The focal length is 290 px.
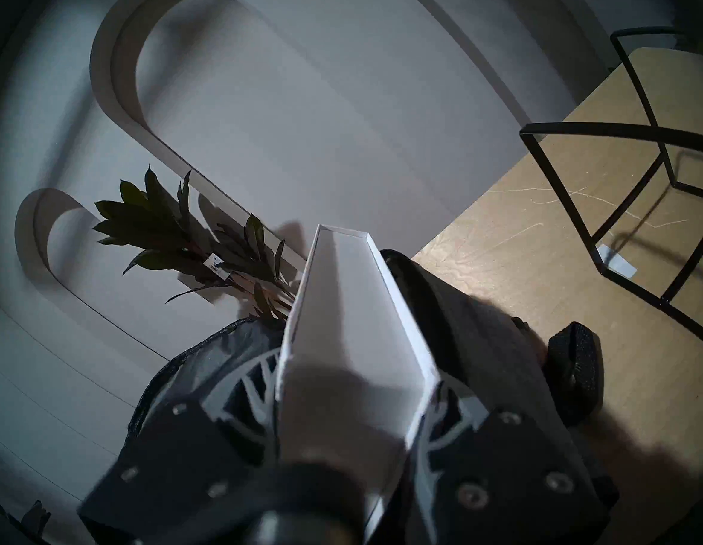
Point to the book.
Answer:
(351,332)

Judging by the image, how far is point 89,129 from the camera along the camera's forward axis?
1148mm

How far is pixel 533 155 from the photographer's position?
0.167 metres

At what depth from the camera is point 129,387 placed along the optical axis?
1.836 metres

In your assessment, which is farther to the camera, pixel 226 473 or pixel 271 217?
pixel 271 217

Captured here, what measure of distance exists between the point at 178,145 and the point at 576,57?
2240mm

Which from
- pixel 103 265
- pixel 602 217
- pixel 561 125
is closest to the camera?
pixel 561 125

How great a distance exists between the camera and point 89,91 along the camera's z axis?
1.074 meters

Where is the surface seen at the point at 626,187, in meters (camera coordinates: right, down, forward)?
(0.258, -0.080, 0.230)

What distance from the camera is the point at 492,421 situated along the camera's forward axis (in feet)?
0.232

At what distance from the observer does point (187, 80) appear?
128.3 centimetres

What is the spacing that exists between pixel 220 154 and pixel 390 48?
3.182 feet

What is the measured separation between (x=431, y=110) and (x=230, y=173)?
1.049 m

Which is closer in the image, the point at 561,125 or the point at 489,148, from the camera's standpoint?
the point at 561,125

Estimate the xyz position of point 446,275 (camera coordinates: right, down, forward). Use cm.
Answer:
(12.1, 0.4, 36.8)

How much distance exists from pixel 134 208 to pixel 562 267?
53.99 inches

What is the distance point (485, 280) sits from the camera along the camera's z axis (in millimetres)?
311

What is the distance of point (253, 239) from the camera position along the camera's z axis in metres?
1.398
